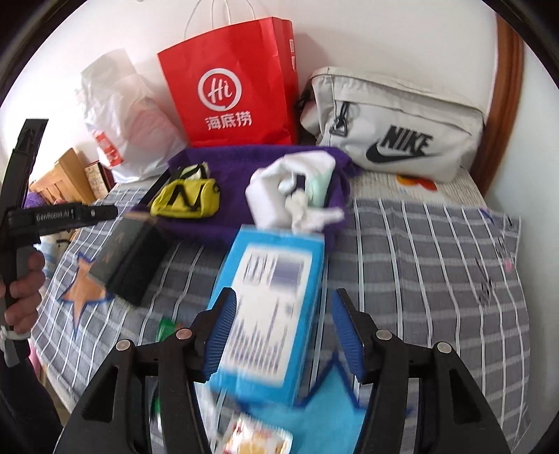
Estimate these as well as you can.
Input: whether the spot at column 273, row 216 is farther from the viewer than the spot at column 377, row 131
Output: Nope.
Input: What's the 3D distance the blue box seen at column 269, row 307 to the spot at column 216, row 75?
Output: About 0.363 meters.
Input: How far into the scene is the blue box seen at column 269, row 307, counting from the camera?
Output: About 0.167 meters.
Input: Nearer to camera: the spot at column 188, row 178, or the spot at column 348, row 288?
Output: The spot at column 348, row 288.
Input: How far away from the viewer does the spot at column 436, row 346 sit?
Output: About 0.060 meters.
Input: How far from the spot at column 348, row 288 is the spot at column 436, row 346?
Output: About 0.168 meters.
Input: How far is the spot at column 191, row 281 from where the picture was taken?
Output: About 0.254 meters.
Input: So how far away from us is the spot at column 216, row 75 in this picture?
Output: About 0.275 meters.
